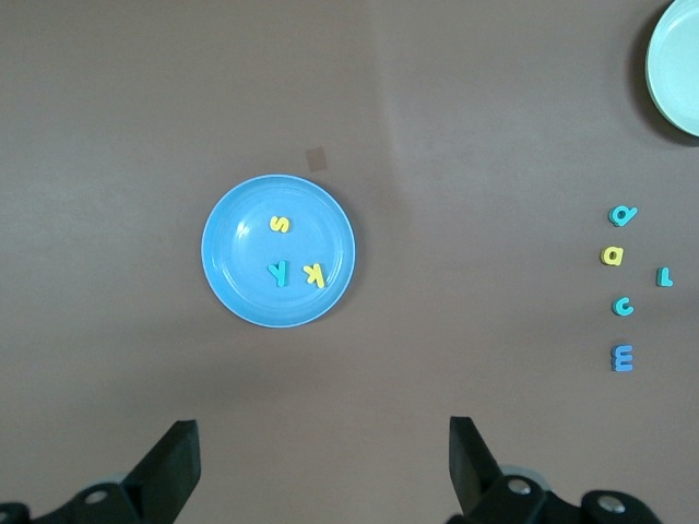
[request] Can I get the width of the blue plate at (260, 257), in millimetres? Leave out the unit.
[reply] 196
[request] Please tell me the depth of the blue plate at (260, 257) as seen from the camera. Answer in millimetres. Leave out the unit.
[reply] 565
